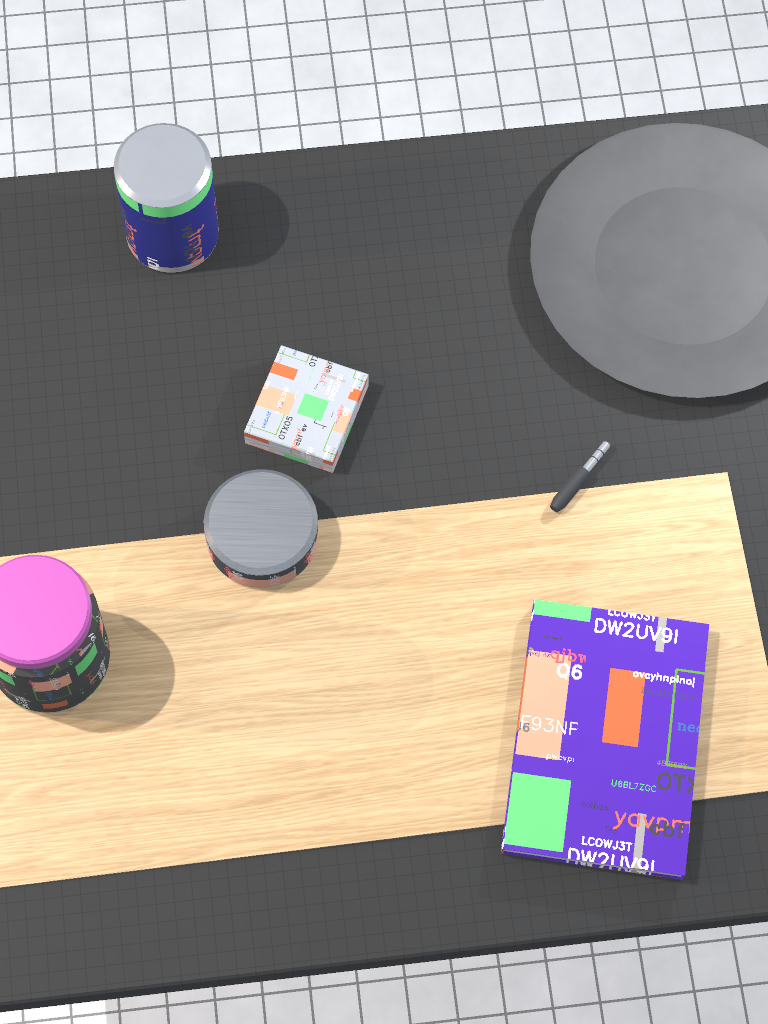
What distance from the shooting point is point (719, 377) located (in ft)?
5.726

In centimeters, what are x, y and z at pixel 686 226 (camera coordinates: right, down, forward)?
(24.3, -23.0, 180.7)

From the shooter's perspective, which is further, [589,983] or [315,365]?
[589,983]

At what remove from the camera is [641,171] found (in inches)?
71.66

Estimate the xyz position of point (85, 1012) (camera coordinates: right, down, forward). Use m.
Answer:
(-0.287, 0.481, 2.158)

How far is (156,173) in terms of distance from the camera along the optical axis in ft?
5.570

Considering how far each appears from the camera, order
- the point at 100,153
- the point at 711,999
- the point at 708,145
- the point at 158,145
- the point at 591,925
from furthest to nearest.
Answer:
the point at 100,153, the point at 711,999, the point at 708,145, the point at 158,145, the point at 591,925

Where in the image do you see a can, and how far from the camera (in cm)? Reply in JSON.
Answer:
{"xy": [167, 197], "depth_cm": 169.0}

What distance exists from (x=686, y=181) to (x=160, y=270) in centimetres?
43.1

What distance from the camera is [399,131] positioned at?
2.540 m

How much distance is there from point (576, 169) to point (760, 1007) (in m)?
0.860

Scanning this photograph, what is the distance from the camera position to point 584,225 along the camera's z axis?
180.1cm

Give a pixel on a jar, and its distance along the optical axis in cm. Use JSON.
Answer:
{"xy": [49, 635], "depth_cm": 155.6}

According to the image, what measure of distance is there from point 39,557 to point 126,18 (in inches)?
46.52

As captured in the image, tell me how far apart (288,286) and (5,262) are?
22.7 centimetres

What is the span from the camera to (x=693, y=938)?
2.193 meters

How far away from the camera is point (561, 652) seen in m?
1.655

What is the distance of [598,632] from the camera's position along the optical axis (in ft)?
5.451

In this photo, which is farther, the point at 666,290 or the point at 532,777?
the point at 666,290
